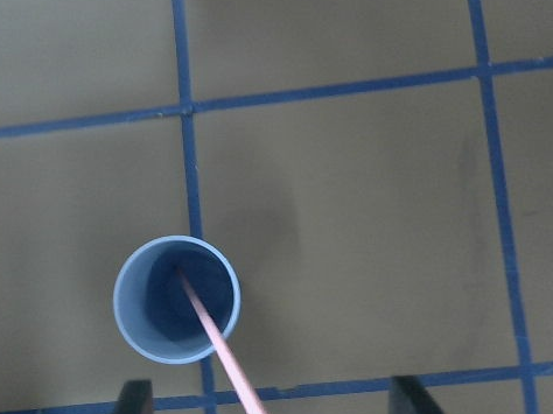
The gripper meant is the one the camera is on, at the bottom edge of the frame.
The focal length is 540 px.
* **the cup at pixel x=158, y=320 forward offset from the gripper tips along the approach axis:** 23.6 cm.
* **the cup at pixel x=158, y=320 left/right from fingers:** Left: 6.5 cm.
